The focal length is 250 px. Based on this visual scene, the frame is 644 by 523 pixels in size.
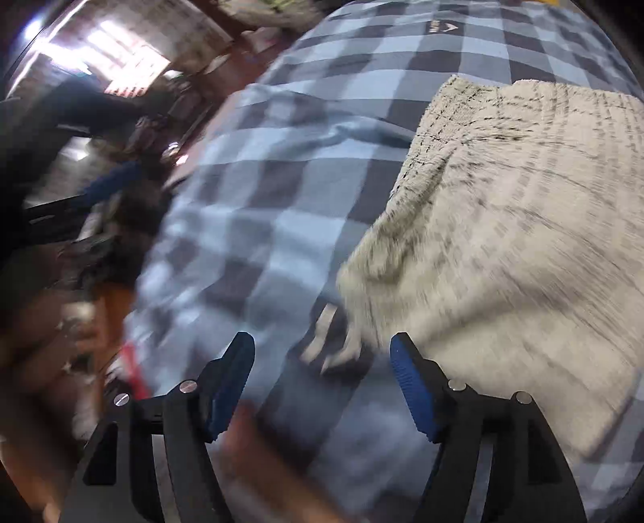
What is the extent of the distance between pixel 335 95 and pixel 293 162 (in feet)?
0.362

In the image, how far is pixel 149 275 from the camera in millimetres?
324

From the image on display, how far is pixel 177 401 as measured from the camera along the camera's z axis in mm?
63

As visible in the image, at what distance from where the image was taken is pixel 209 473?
0.135 ft

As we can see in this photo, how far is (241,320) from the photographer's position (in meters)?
0.215

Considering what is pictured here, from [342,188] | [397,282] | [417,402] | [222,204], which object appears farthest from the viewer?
[222,204]

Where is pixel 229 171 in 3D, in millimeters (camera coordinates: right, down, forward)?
(-118, -131, 280)

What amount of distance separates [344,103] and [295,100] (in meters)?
0.080

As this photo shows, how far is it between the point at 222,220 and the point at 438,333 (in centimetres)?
24.1

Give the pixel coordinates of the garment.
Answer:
(503, 225)

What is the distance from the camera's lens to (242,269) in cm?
22.8

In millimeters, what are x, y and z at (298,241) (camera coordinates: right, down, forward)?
(-20, -27, 206)

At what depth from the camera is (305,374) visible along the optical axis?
0.176m

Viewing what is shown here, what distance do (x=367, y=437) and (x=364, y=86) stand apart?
34.2 cm

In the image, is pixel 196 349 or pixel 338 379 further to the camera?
pixel 196 349

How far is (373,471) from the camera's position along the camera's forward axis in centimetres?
13.3

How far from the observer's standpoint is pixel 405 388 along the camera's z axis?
0.089m

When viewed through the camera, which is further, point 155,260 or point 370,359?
point 155,260
